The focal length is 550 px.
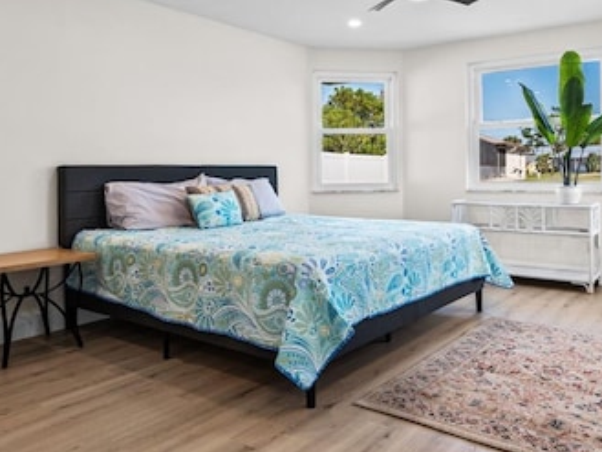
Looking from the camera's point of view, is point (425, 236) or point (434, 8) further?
point (434, 8)

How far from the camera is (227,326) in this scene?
2.98 metres

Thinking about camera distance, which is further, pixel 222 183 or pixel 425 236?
pixel 222 183

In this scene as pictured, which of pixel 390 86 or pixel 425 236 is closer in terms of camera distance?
pixel 425 236

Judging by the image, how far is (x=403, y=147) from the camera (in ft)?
20.3

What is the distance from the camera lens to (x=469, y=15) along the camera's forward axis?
15.2 ft

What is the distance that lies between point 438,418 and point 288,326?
79 cm

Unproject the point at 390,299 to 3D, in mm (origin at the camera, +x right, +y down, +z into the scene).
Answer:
(516, 402, 3139)

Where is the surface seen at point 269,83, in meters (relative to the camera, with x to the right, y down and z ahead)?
(-0.31, -1.47, 5.53)

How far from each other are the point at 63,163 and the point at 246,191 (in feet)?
4.52

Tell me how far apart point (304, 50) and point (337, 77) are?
48 centimetres

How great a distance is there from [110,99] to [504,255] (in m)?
3.85

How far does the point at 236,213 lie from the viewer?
171 inches

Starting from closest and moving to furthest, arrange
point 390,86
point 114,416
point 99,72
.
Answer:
point 114,416 → point 99,72 → point 390,86

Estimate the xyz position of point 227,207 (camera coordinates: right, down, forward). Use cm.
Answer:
(-55, -16, 428)

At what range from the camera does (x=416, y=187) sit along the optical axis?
6.15 metres

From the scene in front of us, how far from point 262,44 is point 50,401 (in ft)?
12.4

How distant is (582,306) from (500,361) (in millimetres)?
1617

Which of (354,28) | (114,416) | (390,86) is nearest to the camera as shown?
(114,416)

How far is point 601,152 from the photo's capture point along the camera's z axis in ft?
16.3

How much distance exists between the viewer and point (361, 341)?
9.61ft

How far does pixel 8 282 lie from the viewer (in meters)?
3.65

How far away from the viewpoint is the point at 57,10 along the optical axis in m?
3.90
